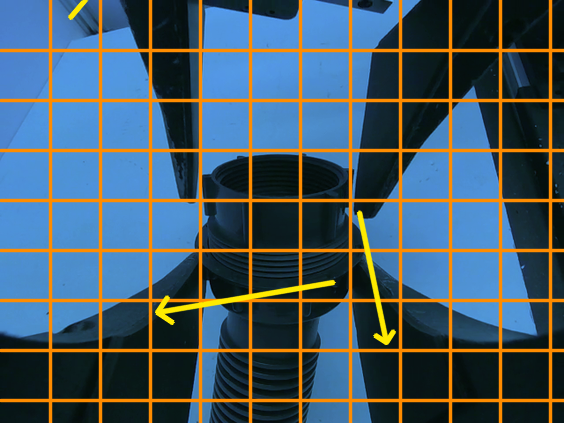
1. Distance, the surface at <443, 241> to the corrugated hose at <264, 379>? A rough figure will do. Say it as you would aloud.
two hundred thirty-one millimetres
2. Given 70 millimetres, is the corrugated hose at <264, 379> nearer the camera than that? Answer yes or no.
no
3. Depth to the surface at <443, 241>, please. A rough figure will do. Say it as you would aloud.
three hundred seven millimetres
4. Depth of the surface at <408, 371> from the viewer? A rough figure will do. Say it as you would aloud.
eighty-one millimetres
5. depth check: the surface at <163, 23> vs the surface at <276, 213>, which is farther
the surface at <276, 213>
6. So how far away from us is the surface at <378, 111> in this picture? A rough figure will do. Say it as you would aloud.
one hundred thirty millimetres
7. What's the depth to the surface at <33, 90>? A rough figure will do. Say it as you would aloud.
six hundred thirteen millimetres
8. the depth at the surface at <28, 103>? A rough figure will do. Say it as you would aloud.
six hundred two millimetres
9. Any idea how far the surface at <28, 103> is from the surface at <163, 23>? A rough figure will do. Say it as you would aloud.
six hundred seventy-six millimetres
